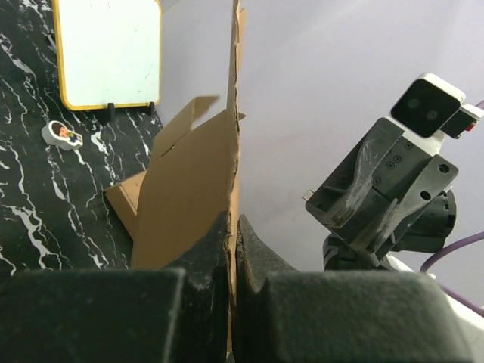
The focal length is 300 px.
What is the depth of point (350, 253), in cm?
31.7
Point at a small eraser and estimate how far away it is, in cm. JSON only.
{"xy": [56, 134], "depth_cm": 38.5}
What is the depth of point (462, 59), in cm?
54.4
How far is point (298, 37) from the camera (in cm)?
65.2
